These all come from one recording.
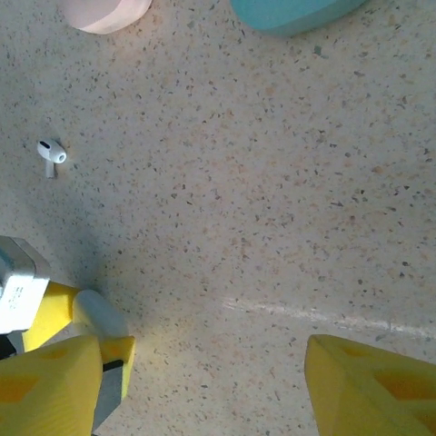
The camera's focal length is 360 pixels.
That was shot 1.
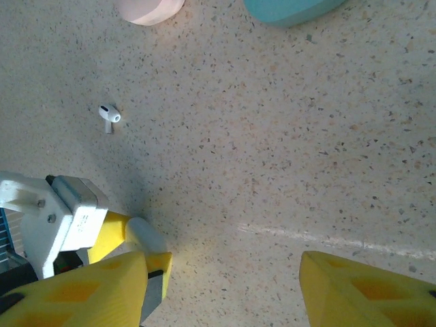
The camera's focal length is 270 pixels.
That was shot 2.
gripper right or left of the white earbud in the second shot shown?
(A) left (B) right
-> (B)
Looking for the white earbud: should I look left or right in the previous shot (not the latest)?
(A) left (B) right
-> (A)
